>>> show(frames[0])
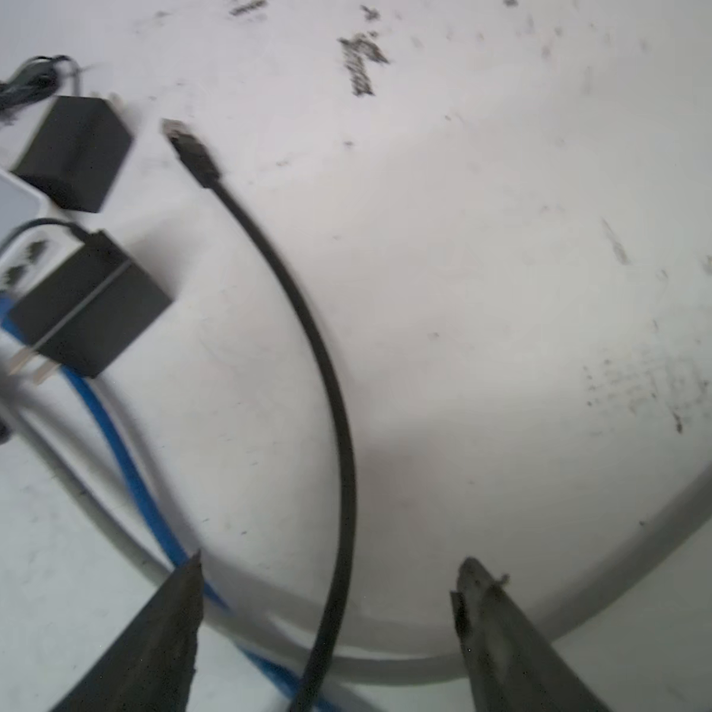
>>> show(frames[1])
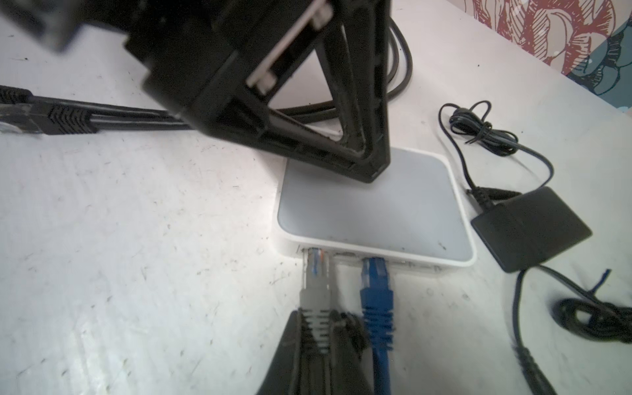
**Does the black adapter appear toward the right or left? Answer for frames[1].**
right

